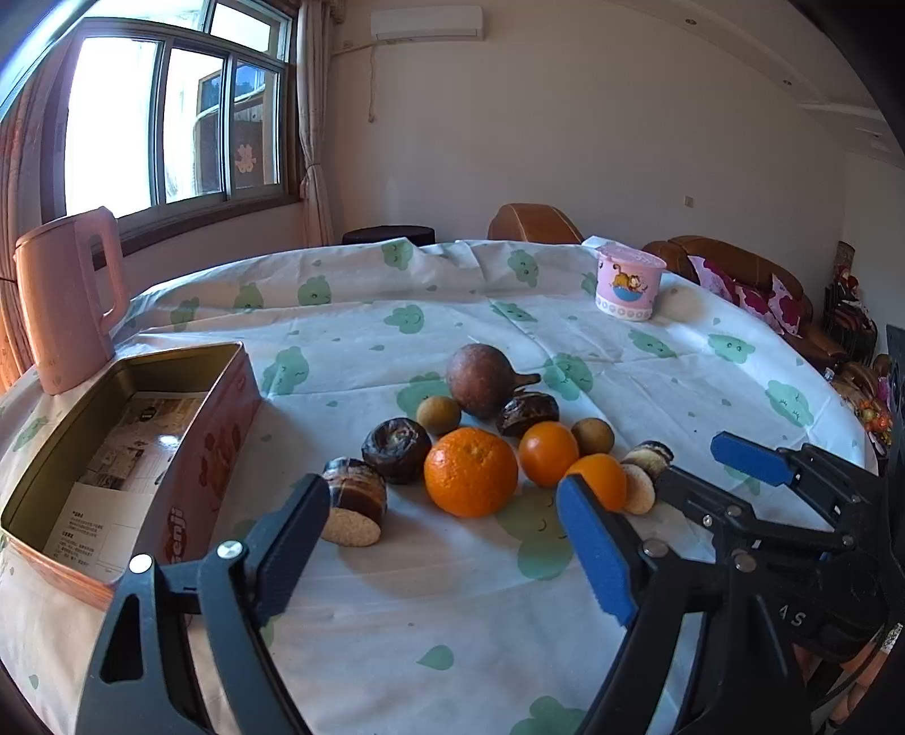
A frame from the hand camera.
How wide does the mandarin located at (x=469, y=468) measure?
44 mm
